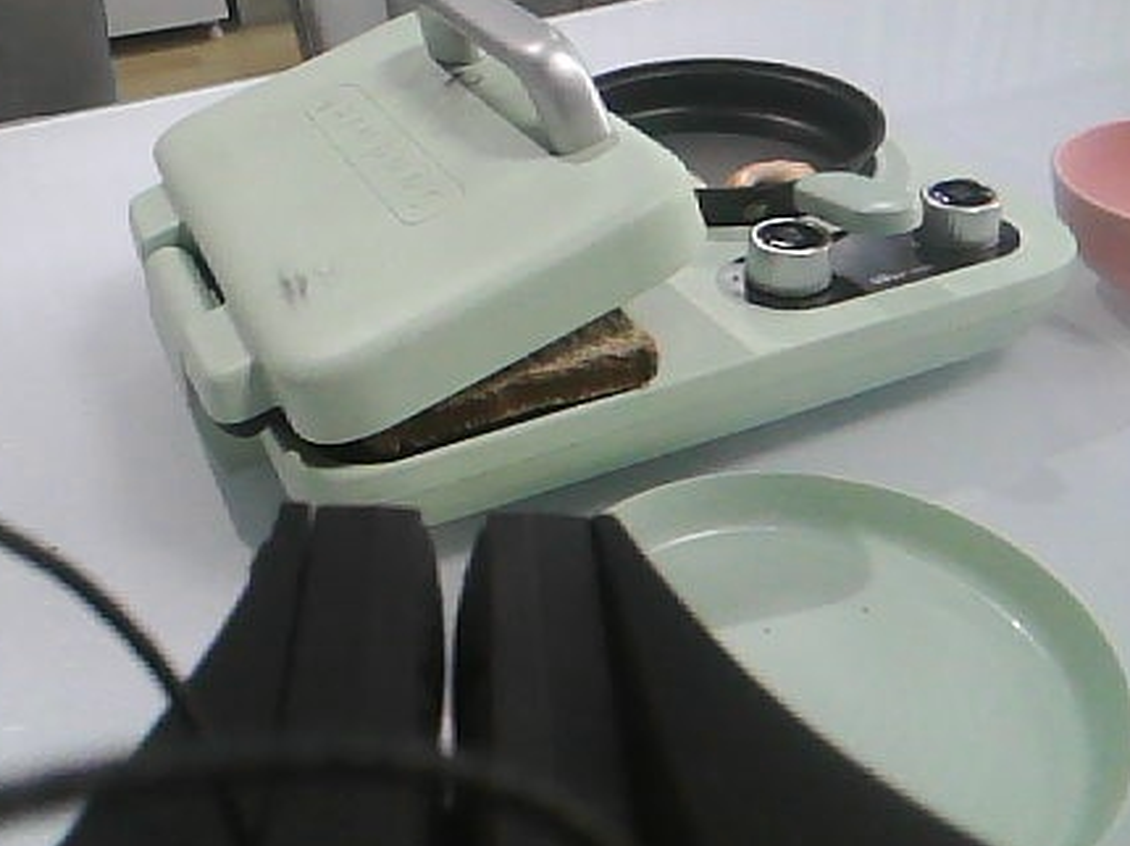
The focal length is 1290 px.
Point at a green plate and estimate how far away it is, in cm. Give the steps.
Pixel: (889, 616)
Edge pixels: (703, 479), (1126, 796)
Apparent span = sqrt((1126 - 703)^2 + (796 - 479)^2) = 529 px
Physical span: about 16.6 cm
Depth = focal length * physical span / apparent span = 1290 * 16.6 / 529 = 40.5 cm
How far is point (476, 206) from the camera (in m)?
0.462
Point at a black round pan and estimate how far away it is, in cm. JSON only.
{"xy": [731, 114], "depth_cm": 68.9}
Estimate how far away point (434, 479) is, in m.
0.445
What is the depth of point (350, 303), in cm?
43.8
